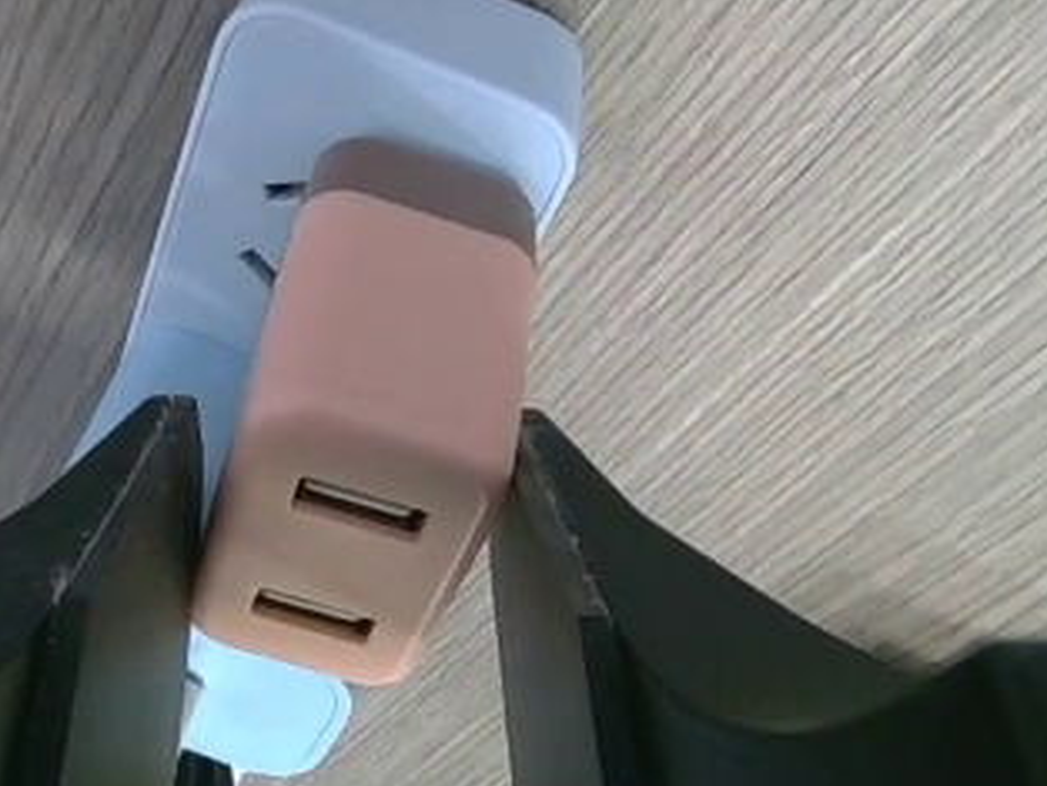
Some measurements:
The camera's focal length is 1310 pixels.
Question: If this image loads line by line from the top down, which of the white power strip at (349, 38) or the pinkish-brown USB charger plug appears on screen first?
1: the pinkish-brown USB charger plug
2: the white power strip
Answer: 2

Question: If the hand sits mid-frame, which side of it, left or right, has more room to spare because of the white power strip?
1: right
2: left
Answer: 1

